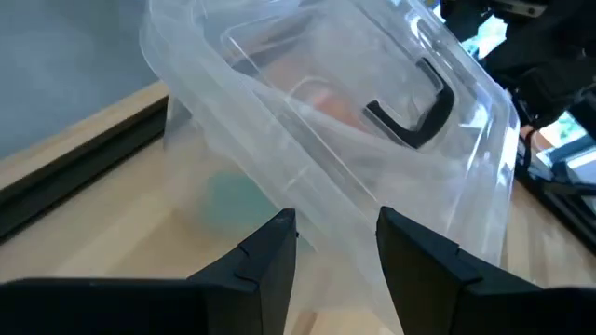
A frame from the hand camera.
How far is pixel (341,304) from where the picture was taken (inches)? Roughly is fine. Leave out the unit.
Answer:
11
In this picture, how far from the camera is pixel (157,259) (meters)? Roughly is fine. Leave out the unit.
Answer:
0.21
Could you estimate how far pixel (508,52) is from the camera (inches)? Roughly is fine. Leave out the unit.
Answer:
10
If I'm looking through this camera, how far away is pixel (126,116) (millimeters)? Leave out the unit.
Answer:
238
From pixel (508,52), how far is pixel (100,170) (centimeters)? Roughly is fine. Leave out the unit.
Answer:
34
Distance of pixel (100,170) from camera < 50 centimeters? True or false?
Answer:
True
